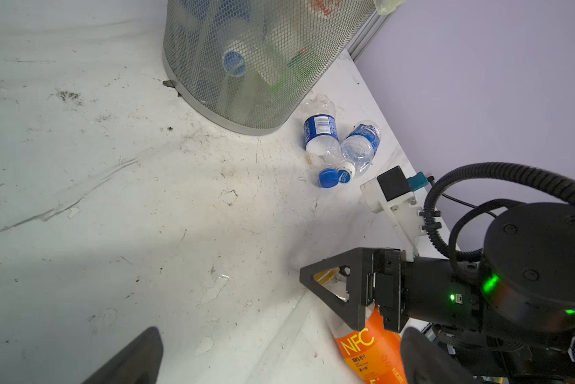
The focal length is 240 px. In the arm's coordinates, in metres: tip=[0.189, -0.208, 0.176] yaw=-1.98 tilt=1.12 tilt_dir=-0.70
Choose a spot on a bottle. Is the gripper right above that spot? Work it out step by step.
Bottle: at (358, 146)
Where the gripper would land: (187, 360)
Error right in the picture ≈ 0.215 m
Error up in the picture ≈ 0.301 m
Picture right, in the arm's axes = (cos(yaw), sin(yaw)) = (cos(-1.98), sin(-1.98)) = (-0.398, -0.917)
Picture up, in the arm's axes = (-sin(yaw), cos(yaw)) = (0.917, -0.398)
Move = error right · picture right + error up · picture up = 0.215 · (-0.398, -0.917) + 0.301 · (0.917, -0.398) = (0.190, -0.317) m
Goal = tip + move = (0.189, -0.208) + (0.190, -0.317) = (0.379, -0.525) m
Distance to move = √(0.190² + (-0.317)²) = 0.370 m
Lined up (within 0.02 m)? 0.370 ≥ 0.02, so no
